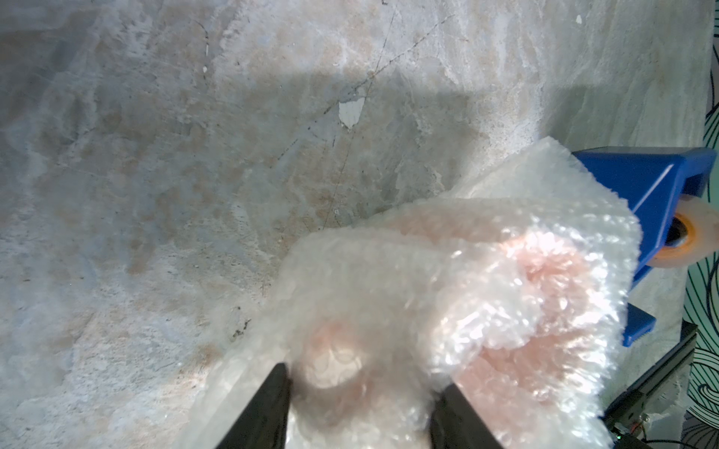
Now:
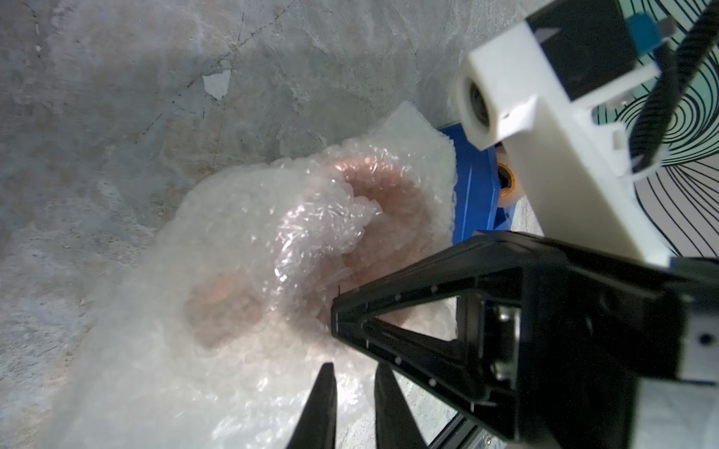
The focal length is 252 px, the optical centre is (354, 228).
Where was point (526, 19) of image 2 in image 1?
moved
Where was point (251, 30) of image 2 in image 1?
[389, 57]
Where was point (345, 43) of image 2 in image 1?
[475, 74]
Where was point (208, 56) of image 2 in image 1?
[347, 82]
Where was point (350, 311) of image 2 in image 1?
moved
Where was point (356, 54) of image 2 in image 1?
[483, 87]
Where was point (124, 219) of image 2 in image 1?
[248, 243]
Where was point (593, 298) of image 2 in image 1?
moved
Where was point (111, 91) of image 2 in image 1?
[258, 114]
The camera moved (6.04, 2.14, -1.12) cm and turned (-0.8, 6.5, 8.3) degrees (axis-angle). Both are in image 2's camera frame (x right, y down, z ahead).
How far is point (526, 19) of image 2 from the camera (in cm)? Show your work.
Same point in image 1: it moved, so can't triangulate
Depth ≈ 8.4 cm
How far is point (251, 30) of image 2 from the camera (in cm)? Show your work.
Same point in image 1: (389, 57)
Lens distortion: small, but non-square pixels can throw off triangulation
Depth ≈ 17.4 cm
